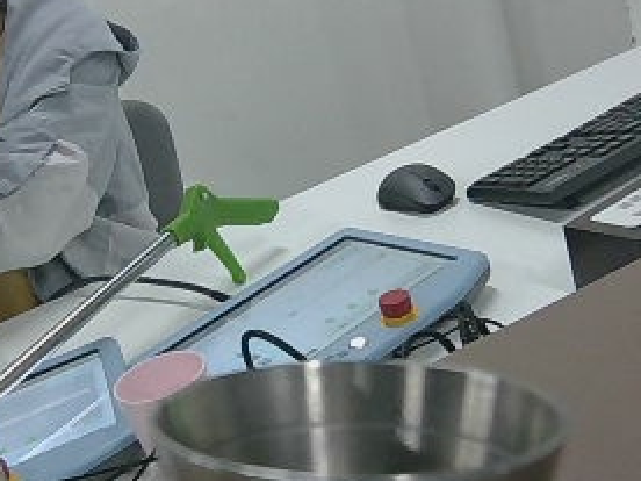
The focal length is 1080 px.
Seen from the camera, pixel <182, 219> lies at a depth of 114.0 centimeters.
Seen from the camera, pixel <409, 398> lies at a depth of 16.2 centimeters.
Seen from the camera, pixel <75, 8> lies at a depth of 131.0 centimeters.
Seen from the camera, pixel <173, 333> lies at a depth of 107.2 centimeters.
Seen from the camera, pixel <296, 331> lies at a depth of 98.3 centimeters.
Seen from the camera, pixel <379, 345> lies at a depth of 91.1 centimeters.
